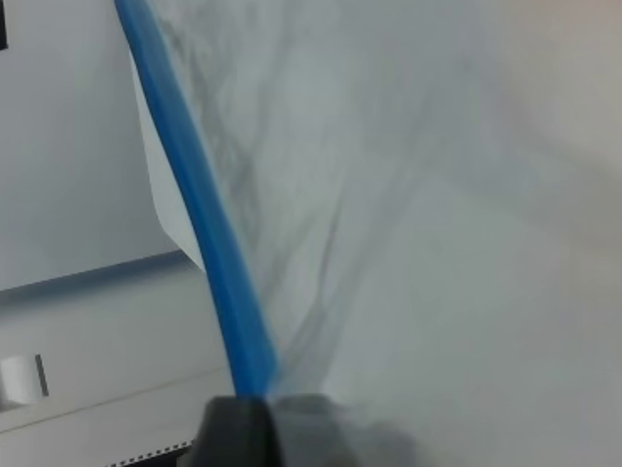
pixel (121,320) distance to camera - 1.37 meters
pixel (227,459) camera range - 0.10 meters
pixel (165,462) or pixel (26,44) nearer camera - pixel (26,44)
